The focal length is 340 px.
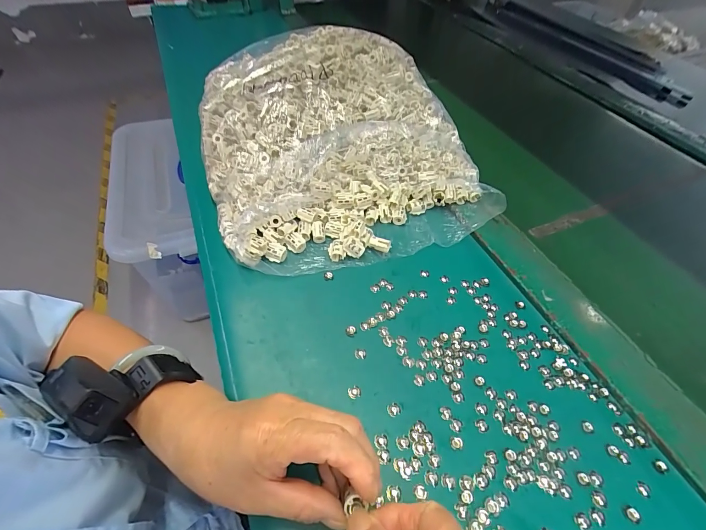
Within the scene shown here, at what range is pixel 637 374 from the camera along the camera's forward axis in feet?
1.000

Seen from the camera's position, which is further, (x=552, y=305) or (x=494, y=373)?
(x=552, y=305)

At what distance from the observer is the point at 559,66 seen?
0.829 m

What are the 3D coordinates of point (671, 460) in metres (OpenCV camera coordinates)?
(0.244, 0.150, 0.263)

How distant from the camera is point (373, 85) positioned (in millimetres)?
477

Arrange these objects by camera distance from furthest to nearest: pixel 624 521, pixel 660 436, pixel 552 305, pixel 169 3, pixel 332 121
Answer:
pixel 169 3 > pixel 332 121 > pixel 552 305 > pixel 660 436 > pixel 624 521

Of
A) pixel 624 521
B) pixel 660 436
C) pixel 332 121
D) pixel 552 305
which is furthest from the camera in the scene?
pixel 332 121

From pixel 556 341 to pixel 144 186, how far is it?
107.9 cm

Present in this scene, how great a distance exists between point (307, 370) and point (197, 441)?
104 mm

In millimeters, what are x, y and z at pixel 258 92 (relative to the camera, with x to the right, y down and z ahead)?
(-128, -232, 458)

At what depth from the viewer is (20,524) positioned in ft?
0.536

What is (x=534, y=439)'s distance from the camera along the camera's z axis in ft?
0.879

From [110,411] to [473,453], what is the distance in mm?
251

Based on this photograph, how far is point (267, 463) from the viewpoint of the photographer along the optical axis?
0.598 feet

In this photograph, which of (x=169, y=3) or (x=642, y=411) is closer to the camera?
(x=642, y=411)

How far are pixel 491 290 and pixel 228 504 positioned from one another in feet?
0.977

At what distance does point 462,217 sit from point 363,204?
0.409 feet

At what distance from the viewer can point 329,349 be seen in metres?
0.306

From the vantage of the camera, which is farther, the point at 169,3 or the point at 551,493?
the point at 169,3

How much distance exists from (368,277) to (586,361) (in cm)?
21.5

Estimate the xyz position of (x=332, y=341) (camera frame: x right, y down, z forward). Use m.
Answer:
(-0.019, 0.070, 0.312)

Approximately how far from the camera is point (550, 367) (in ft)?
1.015

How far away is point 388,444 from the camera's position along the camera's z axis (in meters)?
0.259
